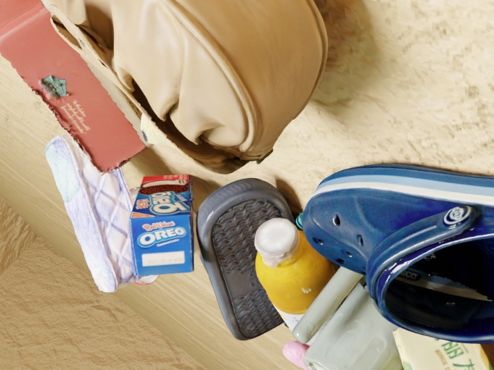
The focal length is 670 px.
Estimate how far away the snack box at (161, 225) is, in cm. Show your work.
Opposite edges: (160, 175), (163, 274)
True span parallel to the image plane ≈ 10.0 cm
Span in the image = sqrt((163 - 160)^2 + (274 - 175)^2) = 99 px
Depth = focal length * true span / span in the image = 670 * 10.0 / 99 = 67.7 cm
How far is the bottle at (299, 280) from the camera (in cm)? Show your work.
Opposite edges: (254, 234), (315, 299)
True span parallel to the image plane ≈ 8.4 cm
Span in the image = sqrt((315 - 254)^2 + (299 - 234)^2) = 89 px
Depth = focal length * true span / span in the image = 670 * 8.4 / 89 = 63.2 cm
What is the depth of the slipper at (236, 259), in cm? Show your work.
Opposite edges: (246, 178), (246, 340)
True span parallel to the image plane ≈ 16.8 cm
Span in the image = 340 - 178 = 162 px
Depth = focal length * true span / span in the image = 670 * 16.8 / 162 = 69.5 cm
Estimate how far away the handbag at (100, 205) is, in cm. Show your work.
Opposite edges: (55, 136), (115, 291)
True span parallel to the image plane ≈ 19.9 cm
Span in the image = sqrt((115 - 55)^2 + (291 - 136)^2) = 166 px
Depth = focal length * true span / span in the image = 670 * 19.9 / 166 = 80.3 cm
